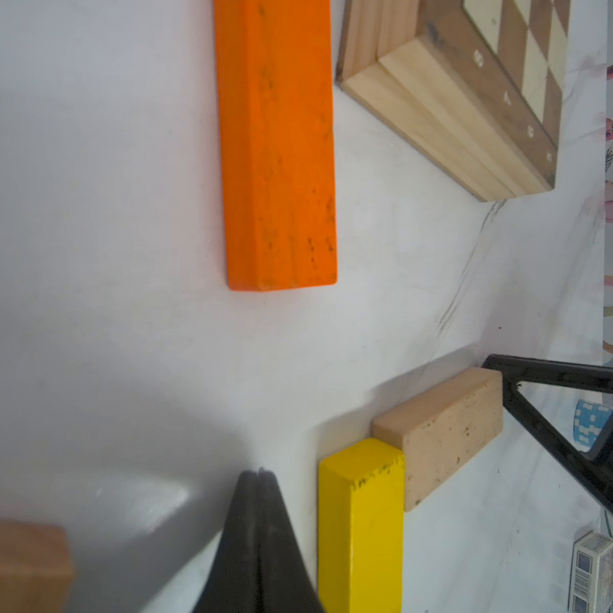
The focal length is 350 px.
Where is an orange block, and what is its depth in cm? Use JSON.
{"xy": [269, 34], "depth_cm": 7.8}
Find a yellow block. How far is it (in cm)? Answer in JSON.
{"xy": [361, 475], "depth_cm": 10.6}
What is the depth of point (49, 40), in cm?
6.5
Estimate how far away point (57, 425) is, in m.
0.068
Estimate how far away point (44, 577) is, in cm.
5.6
